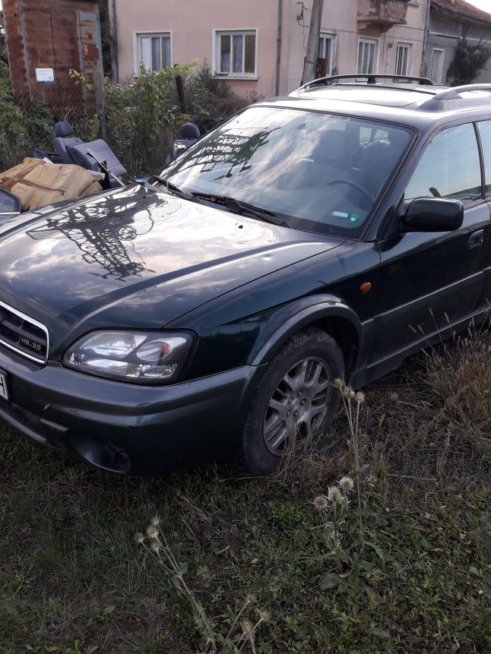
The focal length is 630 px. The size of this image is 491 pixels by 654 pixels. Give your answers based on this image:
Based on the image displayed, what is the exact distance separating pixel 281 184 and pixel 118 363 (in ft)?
5.02

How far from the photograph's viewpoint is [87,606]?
88.8 inches

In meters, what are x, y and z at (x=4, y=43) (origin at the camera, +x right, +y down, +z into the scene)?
(-4.48, -5.26, 11.59)

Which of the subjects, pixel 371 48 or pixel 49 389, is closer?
pixel 49 389

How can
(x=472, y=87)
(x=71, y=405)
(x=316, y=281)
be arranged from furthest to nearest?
1. (x=472, y=87)
2. (x=316, y=281)
3. (x=71, y=405)

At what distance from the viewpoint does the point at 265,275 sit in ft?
8.72

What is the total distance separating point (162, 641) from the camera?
214 centimetres

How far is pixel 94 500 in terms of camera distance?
8.97ft

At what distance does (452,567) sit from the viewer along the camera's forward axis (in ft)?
8.17

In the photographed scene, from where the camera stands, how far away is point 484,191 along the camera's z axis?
149 inches

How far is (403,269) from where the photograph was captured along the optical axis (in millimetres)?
3231

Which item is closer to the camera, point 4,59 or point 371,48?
point 4,59

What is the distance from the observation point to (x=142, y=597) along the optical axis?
2311 millimetres

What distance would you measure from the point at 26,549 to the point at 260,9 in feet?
62.0

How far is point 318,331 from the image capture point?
290 centimetres

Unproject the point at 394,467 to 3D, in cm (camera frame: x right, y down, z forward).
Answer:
(73, 69, 309)

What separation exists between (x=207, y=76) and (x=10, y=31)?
1035 centimetres

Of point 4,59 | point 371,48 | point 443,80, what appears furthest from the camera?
point 443,80

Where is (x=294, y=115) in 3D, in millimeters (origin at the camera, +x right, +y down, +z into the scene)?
(296, -1278, 3766)

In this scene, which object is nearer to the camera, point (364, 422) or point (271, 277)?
point (271, 277)

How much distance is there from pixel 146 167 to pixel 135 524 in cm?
734

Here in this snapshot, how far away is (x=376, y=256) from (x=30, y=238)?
5.49ft

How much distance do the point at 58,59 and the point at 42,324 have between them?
338 inches
